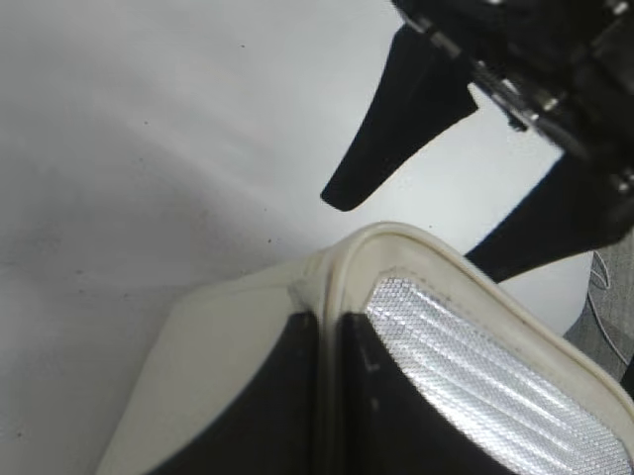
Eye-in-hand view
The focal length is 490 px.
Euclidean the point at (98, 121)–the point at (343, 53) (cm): 15.8
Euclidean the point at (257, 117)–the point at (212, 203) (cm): 5.8
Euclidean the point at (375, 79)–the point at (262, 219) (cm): 13.0
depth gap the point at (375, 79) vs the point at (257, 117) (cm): 4.8
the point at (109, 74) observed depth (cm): 24.4
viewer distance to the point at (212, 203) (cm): 25.5
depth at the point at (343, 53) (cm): 31.7
